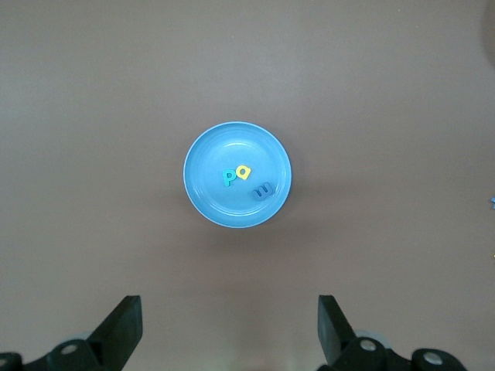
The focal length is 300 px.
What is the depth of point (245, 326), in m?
0.640
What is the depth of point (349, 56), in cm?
52.3
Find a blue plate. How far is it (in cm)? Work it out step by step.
Position in the image: (237, 174)
Opposite edges: (183, 174), (291, 174)
Span in pixels = 291 − 183 = 108 px
Actual span ≈ 19.7 cm
Distance from the camera = focal length × actual span ÷ span in pixels = 300 × 19.7 ÷ 108 = 54.7 cm
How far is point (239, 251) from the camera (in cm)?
60.5
